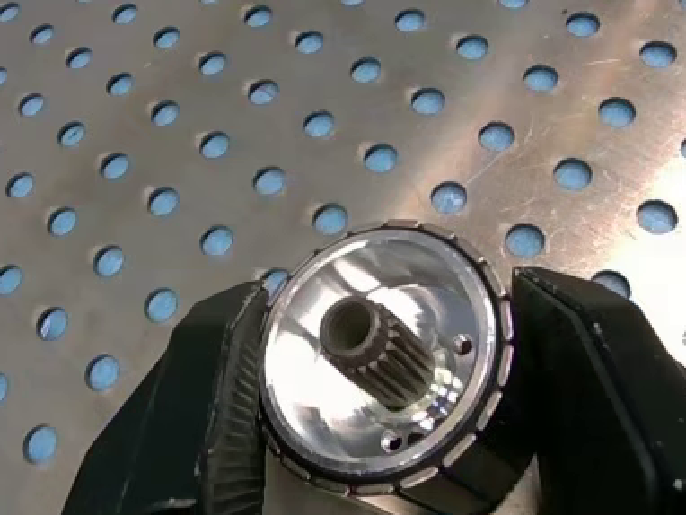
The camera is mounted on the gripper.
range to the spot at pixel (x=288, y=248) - 135 mm.
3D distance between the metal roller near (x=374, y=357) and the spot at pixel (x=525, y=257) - 43 mm.
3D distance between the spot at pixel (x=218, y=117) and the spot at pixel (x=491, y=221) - 64 mm.
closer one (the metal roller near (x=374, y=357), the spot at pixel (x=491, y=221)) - The metal roller near (x=374, y=357).
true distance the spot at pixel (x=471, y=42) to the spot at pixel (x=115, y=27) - 90 mm.
